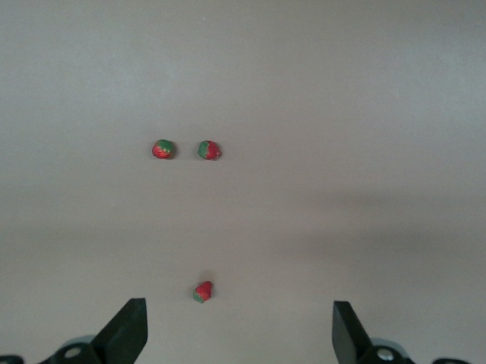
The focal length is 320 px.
Say how far the tool tip is from the single berry @ (202, 292). Use meters. Digits only.
Answer: 0.437
